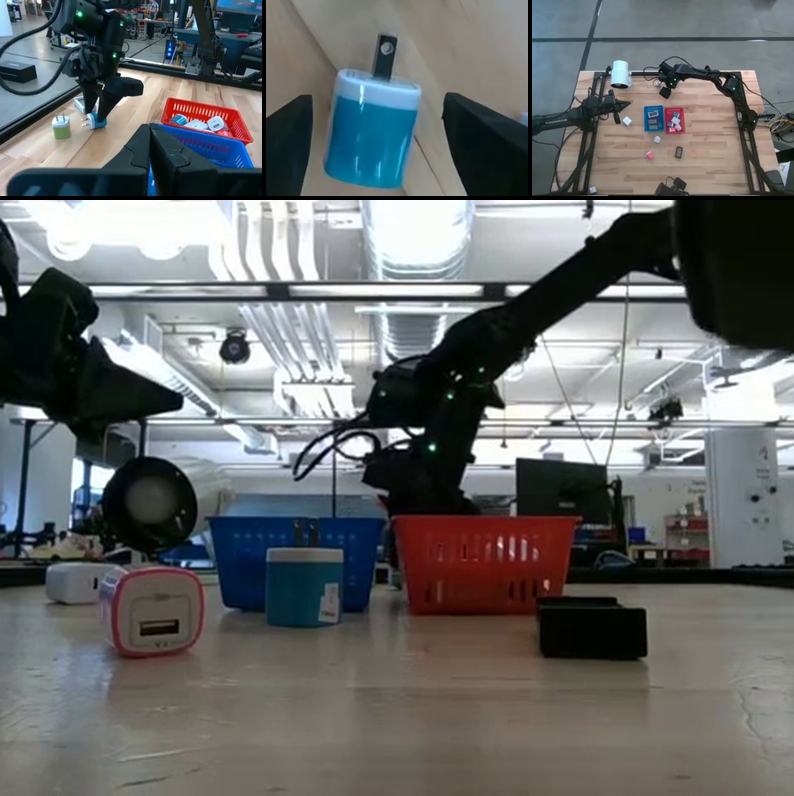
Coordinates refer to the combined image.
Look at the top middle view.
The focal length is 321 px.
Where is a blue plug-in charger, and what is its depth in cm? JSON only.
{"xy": [370, 127], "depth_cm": 10.5}
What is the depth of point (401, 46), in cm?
13.1
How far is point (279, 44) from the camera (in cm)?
13.6
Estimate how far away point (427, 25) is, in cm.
13.0
